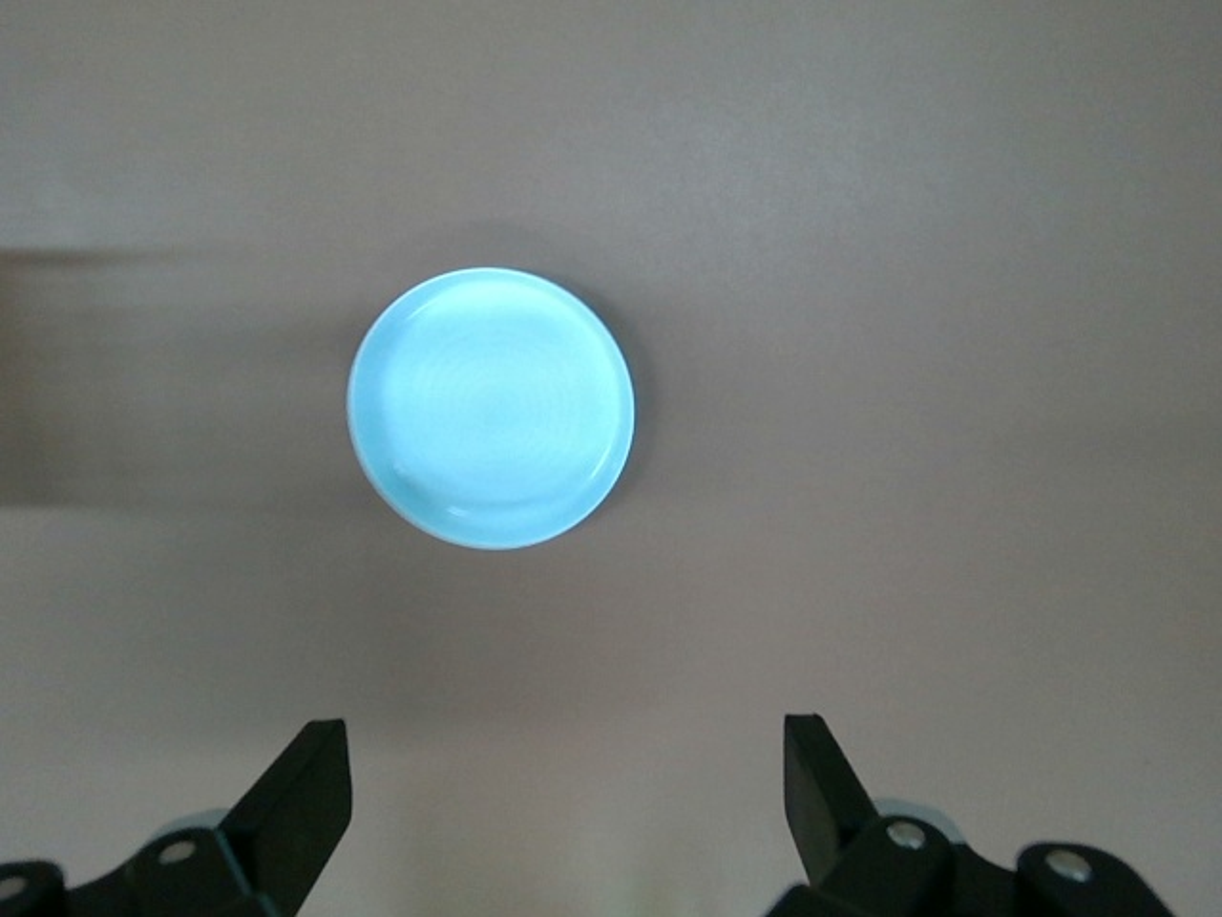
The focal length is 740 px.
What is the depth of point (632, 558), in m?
0.52
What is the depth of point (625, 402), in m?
0.49
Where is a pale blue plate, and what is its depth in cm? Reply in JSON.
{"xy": [489, 386], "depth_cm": 49.1}
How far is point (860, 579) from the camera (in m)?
0.53
